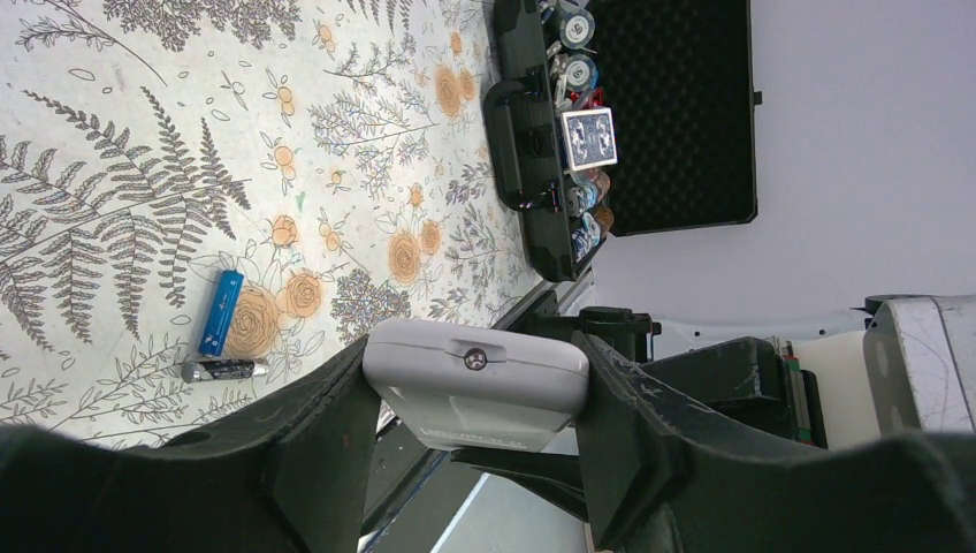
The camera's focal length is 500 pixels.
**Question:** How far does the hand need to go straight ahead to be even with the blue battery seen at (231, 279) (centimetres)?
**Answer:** 7.7 centimeters

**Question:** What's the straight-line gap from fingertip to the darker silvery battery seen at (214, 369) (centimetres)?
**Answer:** 16.0 centimeters

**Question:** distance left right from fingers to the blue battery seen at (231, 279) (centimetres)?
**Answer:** 12.7 centimeters left

